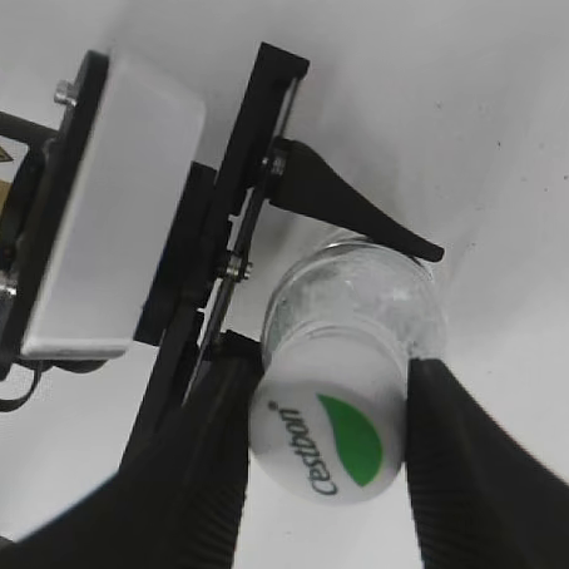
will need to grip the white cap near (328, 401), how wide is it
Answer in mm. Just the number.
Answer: 29
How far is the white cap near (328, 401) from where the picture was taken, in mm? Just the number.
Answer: 112
